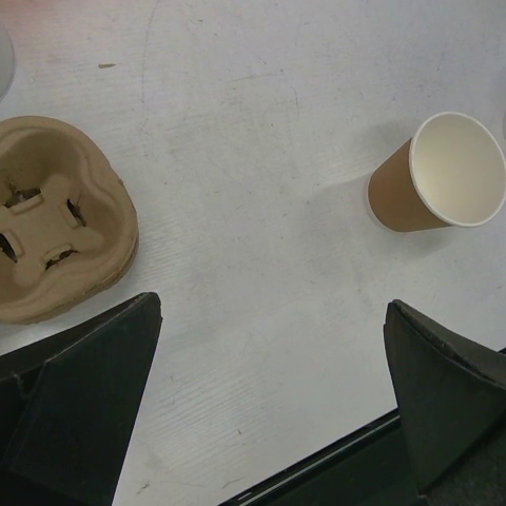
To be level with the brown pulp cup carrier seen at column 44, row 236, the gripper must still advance 9.4 centimeters.
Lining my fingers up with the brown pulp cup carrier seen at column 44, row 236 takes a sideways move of 15.0 centimeters to the left.
